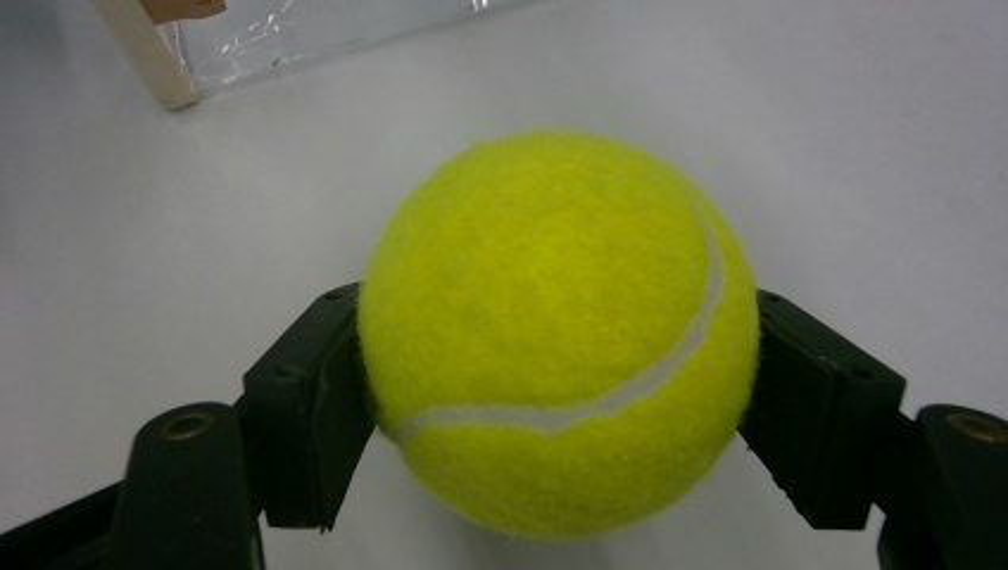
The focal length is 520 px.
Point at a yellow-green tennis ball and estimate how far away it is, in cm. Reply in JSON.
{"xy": [557, 290], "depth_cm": 6.5}
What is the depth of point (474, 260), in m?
0.068
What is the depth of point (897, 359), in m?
0.146
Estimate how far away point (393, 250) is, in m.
0.076
